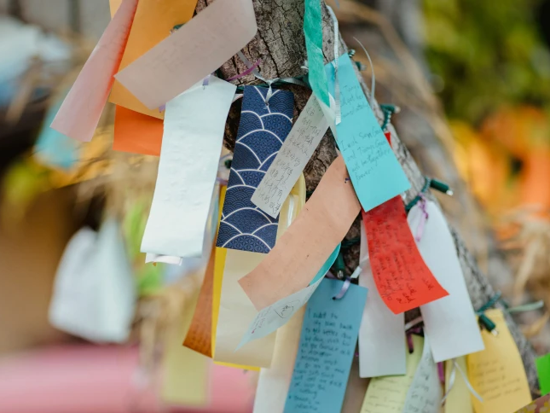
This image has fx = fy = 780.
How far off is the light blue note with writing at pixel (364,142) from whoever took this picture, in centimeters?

62.6 centimetres

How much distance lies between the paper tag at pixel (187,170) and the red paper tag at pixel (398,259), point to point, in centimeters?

19.0 centimetres

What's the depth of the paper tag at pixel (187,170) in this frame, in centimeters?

59.9 centimetres

